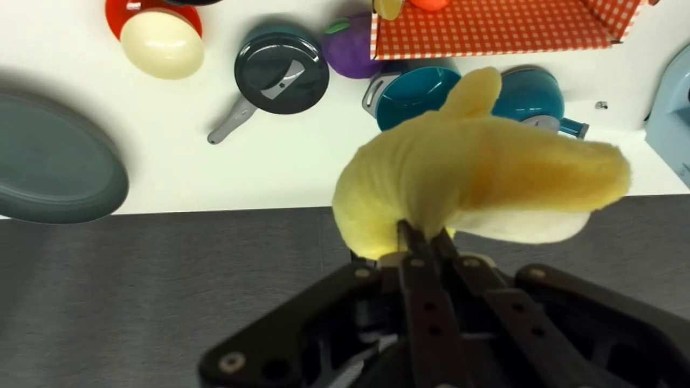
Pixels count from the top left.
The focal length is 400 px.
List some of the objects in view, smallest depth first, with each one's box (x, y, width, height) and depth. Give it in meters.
1. red checkered box: [371, 0, 276, 60], 0.417 m
2. purple toy eggplant: [322, 13, 63, 66], 0.431 m
3. teal toy pot: [207, 21, 123, 123], 0.464 m
4. teal toy pot: [492, 66, 97, 72], 0.518 m
5. teal toy pot: [362, 58, 99, 73], 0.537 m
6. dark toy frying pan: [0, 89, 129, 135], 0.570 m

